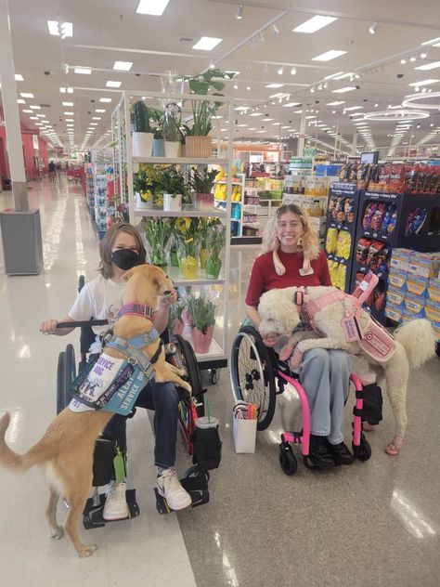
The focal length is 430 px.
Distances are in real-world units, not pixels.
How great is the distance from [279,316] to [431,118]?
2045 cm

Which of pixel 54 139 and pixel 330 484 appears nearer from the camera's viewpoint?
pixel 330 484

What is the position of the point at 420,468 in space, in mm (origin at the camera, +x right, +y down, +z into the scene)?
(1108, 969, 2363)

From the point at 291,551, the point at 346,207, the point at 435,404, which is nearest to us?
the point at 291,551

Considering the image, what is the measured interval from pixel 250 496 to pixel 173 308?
139 cm

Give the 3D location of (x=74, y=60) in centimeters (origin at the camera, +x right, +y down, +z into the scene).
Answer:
(-354, -567, 1040)

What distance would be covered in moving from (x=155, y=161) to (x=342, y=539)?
2.39m

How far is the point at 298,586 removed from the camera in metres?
1.67

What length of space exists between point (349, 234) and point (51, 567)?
13.5 ft

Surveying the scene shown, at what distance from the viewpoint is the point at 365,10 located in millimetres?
6820

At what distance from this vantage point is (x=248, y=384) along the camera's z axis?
2.62 m

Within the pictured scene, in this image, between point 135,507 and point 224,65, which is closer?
point 135,507

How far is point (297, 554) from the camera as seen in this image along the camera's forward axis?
1.81 metres

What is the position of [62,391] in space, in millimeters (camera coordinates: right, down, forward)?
(-696, 433, 1886)

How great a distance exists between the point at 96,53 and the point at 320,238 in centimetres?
763

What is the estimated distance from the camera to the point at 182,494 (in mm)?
1916

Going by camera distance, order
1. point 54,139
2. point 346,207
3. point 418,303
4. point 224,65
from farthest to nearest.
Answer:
point 54,139
point 224,65
point 346,207
point 418,303

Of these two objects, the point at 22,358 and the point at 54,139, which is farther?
the point at 54,139

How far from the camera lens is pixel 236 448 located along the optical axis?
2455 mm

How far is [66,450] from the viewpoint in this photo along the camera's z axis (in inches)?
61.6

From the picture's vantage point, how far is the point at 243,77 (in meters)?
12.1

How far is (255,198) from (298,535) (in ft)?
31.1

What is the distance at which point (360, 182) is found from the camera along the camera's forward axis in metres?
4.57
